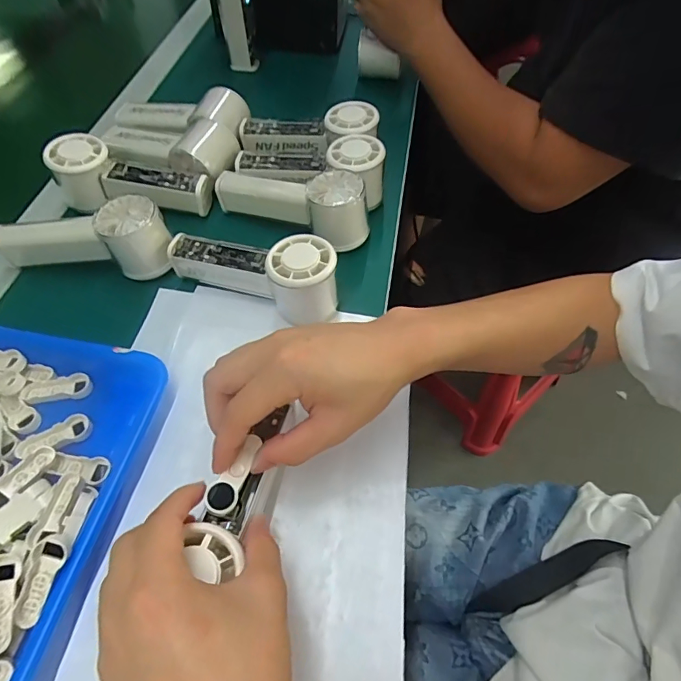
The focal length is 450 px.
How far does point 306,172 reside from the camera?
18.23 inches

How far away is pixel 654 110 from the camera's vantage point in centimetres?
42.2

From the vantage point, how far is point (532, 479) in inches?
41.86

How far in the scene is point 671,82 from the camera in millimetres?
426

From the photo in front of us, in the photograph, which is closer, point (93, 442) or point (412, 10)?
point (93, 442)

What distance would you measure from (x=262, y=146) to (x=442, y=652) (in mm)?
537

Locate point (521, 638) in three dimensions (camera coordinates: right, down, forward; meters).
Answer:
(0.145, 0.240, 0.366)

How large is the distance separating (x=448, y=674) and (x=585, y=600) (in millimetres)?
131

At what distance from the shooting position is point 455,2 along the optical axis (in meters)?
0.771

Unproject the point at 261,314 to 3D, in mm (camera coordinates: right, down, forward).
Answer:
(-70, -23, 401)

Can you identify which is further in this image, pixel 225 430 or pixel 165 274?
pixel 165 274

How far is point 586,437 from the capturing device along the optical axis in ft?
3.358

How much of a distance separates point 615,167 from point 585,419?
72.5 cm

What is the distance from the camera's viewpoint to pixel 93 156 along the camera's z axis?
0.442m

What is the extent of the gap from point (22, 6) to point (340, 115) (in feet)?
3.903

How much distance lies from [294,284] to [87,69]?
136.1 cm

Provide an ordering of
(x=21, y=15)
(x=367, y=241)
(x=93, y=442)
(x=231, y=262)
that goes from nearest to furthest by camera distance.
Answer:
1. (x=93, y=442)
2. (x=231, y=262)
3. (x=367, y=241)
4. (x=21, y=15)

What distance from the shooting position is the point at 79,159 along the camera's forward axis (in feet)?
1.433

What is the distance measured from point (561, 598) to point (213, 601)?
0.301 metres

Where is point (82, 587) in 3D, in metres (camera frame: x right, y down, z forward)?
(-0.157, 0.150, 0.277)

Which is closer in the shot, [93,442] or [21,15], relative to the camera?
[93,442]

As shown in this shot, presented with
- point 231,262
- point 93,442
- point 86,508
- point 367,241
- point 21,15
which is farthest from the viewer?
point 21,15

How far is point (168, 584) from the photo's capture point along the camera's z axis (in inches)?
7.96
